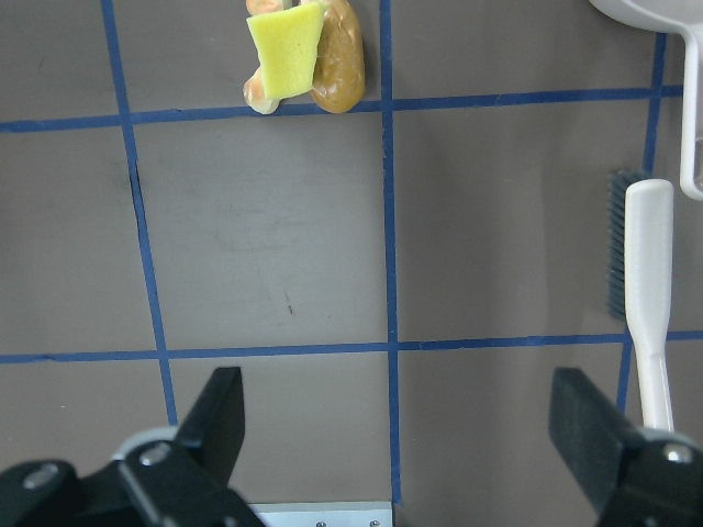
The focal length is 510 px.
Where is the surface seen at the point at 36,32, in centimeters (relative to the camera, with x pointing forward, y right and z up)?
(45.1, -28.5, 20.5)

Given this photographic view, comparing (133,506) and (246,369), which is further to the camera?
(246,369)

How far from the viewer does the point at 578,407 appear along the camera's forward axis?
0.408 feet

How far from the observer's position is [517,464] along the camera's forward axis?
522 millimetres

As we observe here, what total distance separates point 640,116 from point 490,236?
0.17 m

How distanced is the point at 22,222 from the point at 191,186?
0.557 feet

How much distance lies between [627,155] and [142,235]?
0.46 meters

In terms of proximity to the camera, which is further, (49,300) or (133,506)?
(49,300)

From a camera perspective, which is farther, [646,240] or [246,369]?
[246,369]

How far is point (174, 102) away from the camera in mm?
461

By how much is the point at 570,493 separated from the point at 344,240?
35.4 centimetres

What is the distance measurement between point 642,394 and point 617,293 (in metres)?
0.10

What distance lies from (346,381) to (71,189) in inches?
12.72

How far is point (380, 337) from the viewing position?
0.50 meters

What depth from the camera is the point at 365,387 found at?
0.51 metres

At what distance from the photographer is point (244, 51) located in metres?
0.45

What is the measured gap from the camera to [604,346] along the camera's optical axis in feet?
1.64

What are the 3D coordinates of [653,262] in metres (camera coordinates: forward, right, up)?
(0.424, 0.248, 0.000)

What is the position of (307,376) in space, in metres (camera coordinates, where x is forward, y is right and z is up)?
(0.516, -0.050, -0.115)

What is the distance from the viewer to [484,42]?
0.45m

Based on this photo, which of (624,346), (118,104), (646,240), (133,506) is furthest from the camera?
(624,346)

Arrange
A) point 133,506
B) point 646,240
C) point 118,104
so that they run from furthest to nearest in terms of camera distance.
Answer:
point 118,104 → point 646,240 → point 133,506

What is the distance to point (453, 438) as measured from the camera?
51.8 cm
